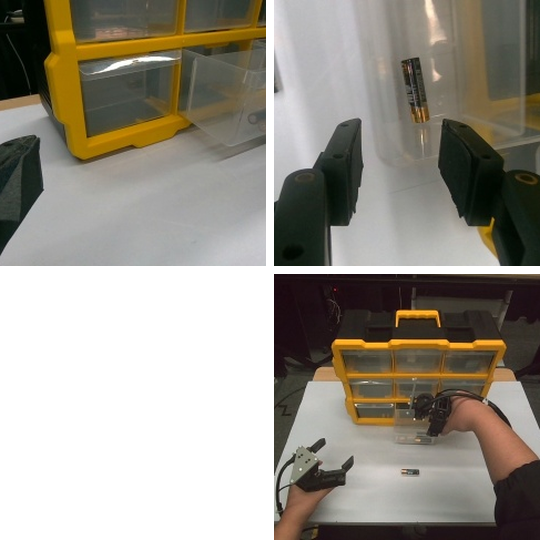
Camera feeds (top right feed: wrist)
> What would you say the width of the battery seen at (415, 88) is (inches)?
0.6 inches
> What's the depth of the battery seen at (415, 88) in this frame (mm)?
191 millimetres
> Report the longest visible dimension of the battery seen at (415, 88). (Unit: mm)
52 millimetres
